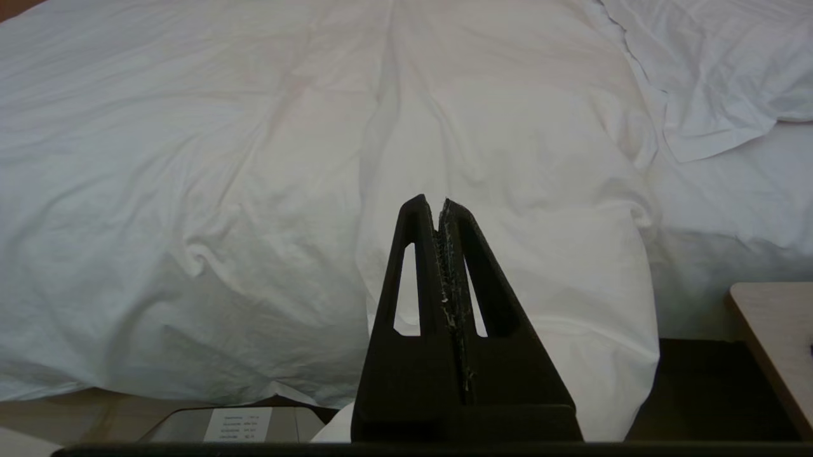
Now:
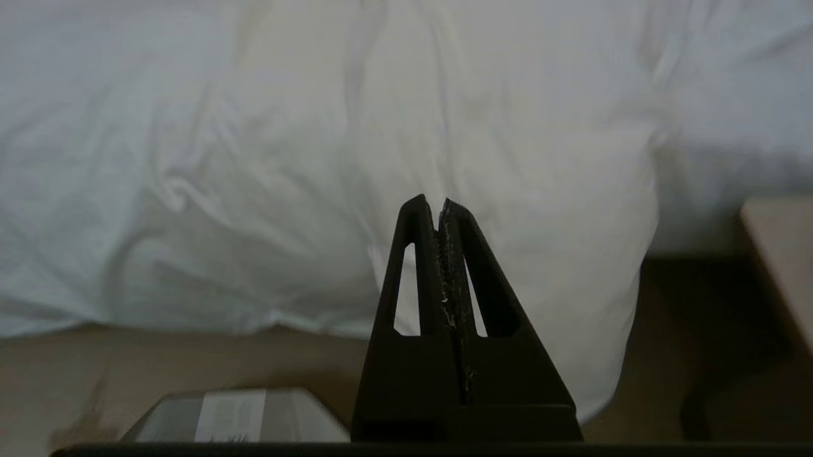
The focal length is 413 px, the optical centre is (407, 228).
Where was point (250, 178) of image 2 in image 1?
[266, 247]
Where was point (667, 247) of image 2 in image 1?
[667, 326]
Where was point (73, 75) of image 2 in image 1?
[118, 151]
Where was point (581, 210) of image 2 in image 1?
[575, 285]
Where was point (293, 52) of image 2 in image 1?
[314, 138]
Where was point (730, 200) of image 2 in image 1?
[719, 285]
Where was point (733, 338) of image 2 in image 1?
[749, 433]
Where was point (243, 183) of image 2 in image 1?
[259, 251]
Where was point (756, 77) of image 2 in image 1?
[728, 171]
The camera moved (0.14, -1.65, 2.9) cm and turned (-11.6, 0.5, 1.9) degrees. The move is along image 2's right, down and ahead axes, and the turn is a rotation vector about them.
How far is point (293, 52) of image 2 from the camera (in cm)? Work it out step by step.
Same point in image 1: (314, 138)
Lens distortion: small
With the camera's turn undone = (314, 138) rotated by (11.6, -0.5, -1.9) degrees = (299, 48)
Disparity in x = 299 - 293 = 6 px, too small to triangulate
Estimated depth ~ 50.2 cm
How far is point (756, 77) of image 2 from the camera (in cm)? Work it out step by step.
Same point in image 1: (728, 171)
Lens distortion: small
With the camera's turn undone = (728, 171) rotated by (11.6, -0.5, -1.9) degrees = (736, 71)
Disparity in x = 736 - 756 = -20 px
Pixels from centre = 736 - 407 = 329 px
Depth = (focal length * move right - pixels from centre * move ahead) / disparity = (413 * 0.14 - 329 * 2.9) / (-20) = (57.82 - 954.1) / (-20) = -896.28 / (-20) = 44.8 cm
